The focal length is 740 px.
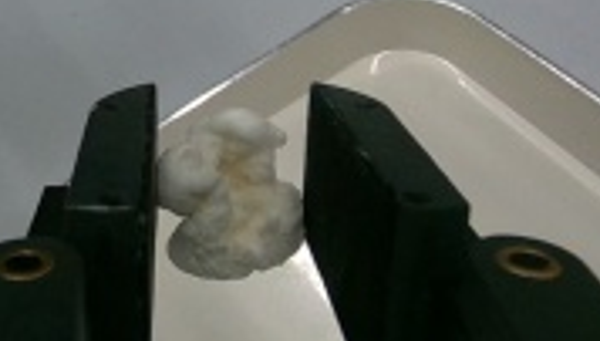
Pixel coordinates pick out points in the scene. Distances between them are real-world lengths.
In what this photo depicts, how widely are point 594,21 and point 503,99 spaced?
0.141 feet

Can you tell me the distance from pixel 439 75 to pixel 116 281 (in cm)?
17.0

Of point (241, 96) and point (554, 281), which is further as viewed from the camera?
point (241, 96)

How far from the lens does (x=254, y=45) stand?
247 millimetres

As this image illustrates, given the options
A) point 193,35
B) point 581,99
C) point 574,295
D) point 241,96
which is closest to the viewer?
point 574,295

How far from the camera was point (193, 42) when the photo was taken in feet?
0.83

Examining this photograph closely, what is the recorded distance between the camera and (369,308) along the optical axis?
82 mm

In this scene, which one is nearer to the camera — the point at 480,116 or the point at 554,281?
the point at 554,281

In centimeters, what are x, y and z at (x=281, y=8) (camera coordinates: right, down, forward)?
(-0.7, -5.7, 25.6)

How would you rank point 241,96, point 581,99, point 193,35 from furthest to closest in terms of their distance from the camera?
point 193,35, point 241,96, point 581,99

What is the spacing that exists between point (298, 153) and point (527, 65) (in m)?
0.07

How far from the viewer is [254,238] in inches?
3.50

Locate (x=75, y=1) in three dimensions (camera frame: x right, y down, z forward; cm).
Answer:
(-8.7, -6.6, 27.3)

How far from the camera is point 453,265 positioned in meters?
0.08

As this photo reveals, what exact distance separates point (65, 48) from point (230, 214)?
193 millimetres

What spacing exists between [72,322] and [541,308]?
40 mm

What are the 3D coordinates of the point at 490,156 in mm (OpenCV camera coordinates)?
(50, -4, 210)

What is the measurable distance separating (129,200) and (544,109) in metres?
0.16

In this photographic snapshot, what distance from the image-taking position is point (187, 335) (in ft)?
0.63

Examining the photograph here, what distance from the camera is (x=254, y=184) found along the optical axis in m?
0.09

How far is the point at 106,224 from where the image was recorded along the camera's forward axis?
0.237 feet

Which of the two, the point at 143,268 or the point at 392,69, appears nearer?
the point at 143,268

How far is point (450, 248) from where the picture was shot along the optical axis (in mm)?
76
